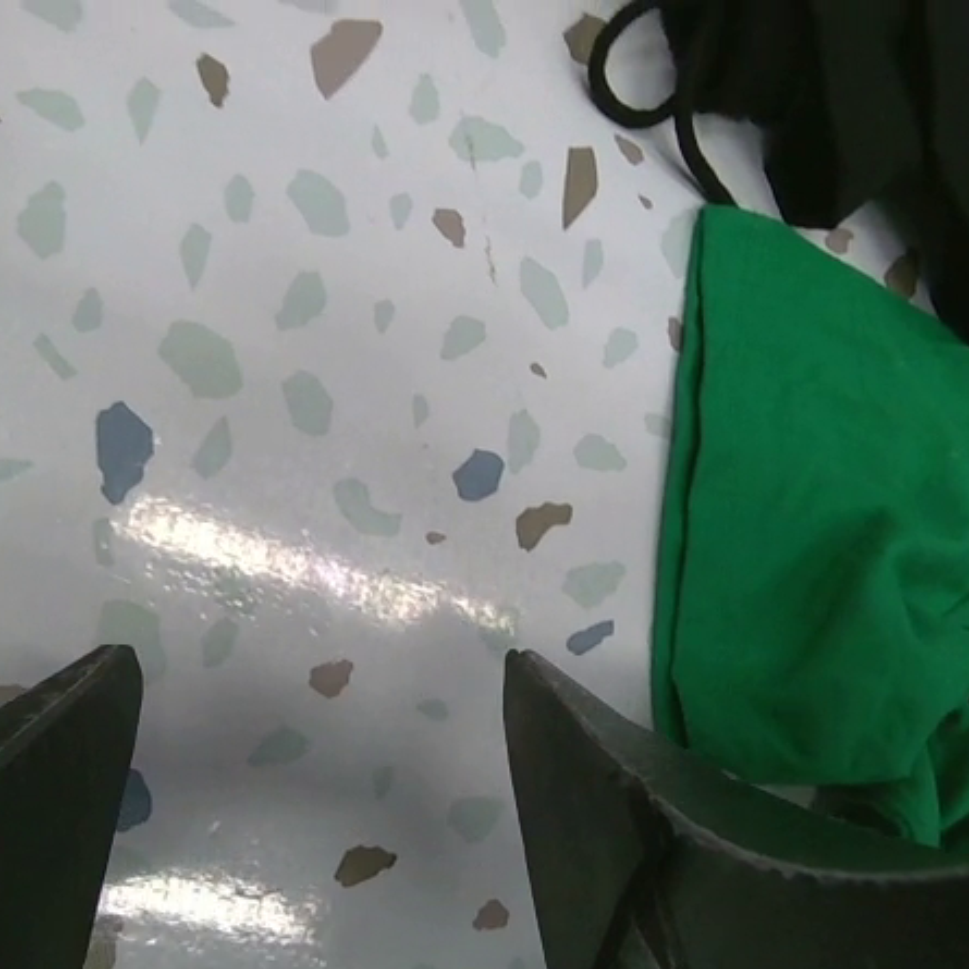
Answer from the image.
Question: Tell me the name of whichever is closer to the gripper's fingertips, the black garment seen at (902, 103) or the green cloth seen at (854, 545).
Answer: green cloth

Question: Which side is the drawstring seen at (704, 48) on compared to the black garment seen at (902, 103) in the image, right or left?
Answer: left

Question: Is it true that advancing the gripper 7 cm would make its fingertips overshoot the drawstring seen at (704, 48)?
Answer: no

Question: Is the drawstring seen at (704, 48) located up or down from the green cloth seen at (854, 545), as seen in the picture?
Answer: up

